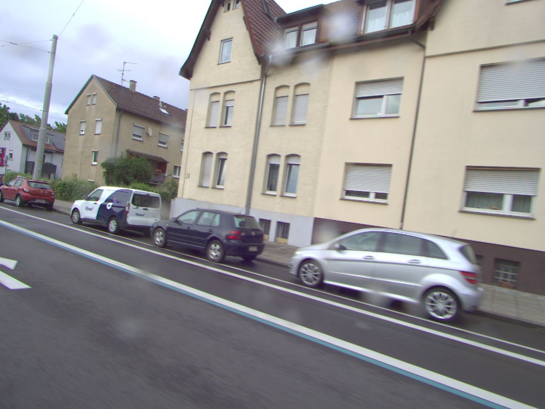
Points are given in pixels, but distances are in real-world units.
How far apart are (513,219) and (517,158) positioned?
5.86 feet

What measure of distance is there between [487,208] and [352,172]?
15.9 ft

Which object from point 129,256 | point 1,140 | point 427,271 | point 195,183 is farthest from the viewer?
point 1,140

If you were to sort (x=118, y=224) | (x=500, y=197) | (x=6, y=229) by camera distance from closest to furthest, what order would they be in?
(x=6, y=229)
(x=500, y=197)
(x=118, y=224)

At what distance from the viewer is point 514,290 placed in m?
10.2

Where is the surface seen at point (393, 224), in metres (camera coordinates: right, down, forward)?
(4.48, 0.72, 12.56)

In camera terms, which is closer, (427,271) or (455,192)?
(427,271)

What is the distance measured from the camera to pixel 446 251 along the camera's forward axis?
6.57 metres

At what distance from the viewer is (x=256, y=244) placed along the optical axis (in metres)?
9.78

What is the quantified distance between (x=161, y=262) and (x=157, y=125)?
26.8 m

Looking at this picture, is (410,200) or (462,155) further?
(410,200)

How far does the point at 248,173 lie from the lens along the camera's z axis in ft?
54.5

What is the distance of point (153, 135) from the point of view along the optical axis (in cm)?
3212

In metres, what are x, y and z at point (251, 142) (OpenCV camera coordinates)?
(-1.02, -2.92, 16.62)

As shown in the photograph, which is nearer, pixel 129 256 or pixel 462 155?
pixel 129 256

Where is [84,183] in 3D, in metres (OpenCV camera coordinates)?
(-14.76, -1.60, 26.18)

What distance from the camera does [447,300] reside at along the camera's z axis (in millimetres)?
6299

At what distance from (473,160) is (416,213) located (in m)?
2.37

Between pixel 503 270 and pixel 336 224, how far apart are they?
575 centimetres

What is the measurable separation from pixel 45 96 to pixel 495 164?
2723 cm

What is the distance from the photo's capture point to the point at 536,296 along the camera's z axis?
382 inches

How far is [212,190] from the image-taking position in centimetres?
1803

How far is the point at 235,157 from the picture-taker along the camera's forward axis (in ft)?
56.6
